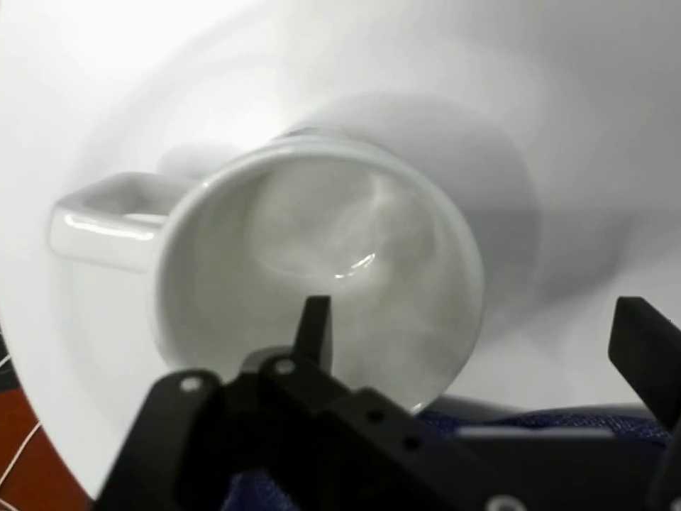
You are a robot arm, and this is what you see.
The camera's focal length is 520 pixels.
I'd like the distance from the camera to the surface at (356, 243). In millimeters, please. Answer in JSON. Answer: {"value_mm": 232}
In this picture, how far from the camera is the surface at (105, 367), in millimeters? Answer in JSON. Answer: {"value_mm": 252}
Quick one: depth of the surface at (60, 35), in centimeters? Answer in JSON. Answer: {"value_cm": 19.8}
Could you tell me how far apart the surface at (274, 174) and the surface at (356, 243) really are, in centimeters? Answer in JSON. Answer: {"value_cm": 4.7}
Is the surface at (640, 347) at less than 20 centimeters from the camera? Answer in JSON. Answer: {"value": true}
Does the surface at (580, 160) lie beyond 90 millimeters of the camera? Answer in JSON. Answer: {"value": true}
